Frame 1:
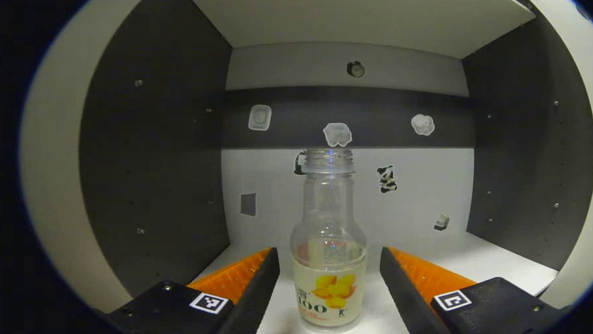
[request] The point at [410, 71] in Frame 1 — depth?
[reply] 31.7 cm
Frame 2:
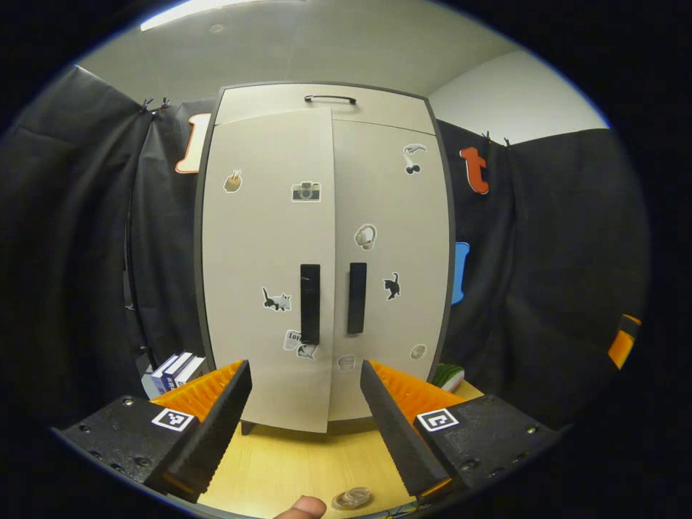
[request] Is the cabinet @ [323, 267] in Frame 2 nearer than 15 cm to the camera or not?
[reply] no
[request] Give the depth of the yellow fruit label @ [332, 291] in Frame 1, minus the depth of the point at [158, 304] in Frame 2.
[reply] -49.2 cm
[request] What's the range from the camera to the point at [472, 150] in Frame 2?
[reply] 86.2 cm
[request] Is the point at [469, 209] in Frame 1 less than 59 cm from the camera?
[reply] yes
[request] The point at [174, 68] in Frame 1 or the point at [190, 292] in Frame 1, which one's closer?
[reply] the point at [190, 292] in Frame 1
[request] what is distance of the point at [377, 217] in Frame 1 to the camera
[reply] 33.2 cm
